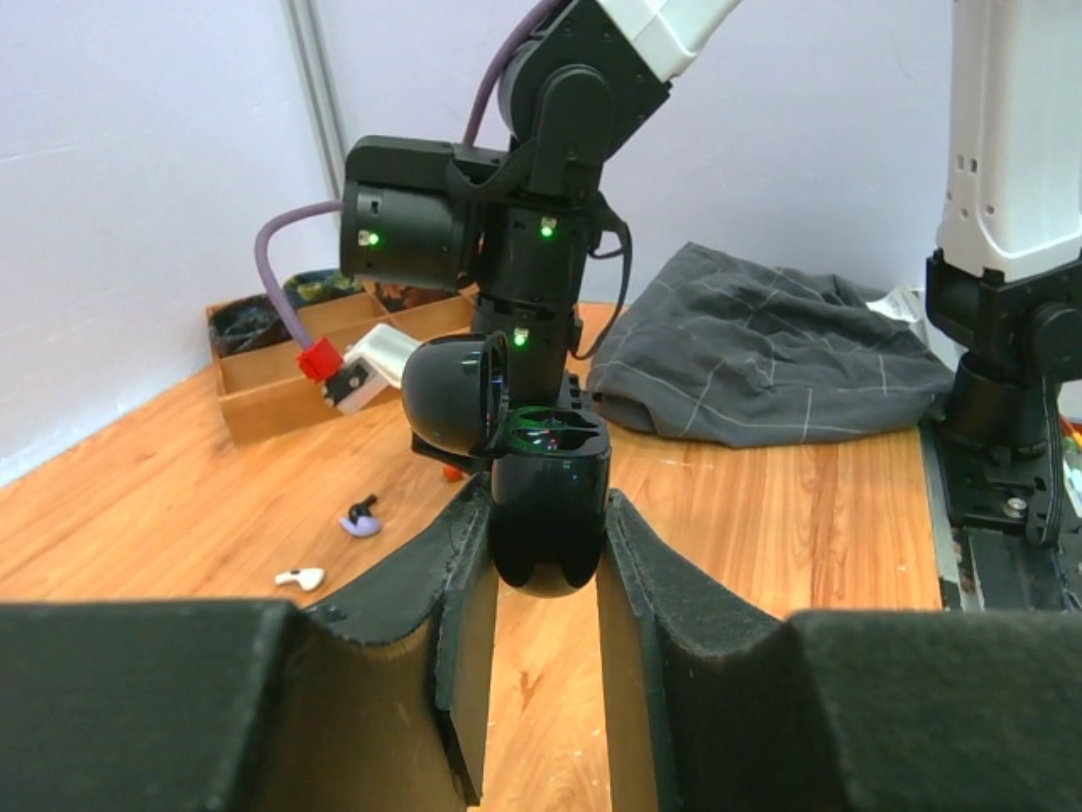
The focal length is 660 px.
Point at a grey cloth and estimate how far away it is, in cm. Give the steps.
Pixel: (737, 354)
Edge pixels: (616, 326), (934, 397)
Size in pixels = √((934 − 616)² + (397 − 326)²) = 326 px
Real size ≈ 26.3 cm
Distance = focal length × real size / size in pixels = 660 × 26.3 / 326 = 53.2 cm
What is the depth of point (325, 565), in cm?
43.8
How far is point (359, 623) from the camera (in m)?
0.070
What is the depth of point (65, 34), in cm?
59.0
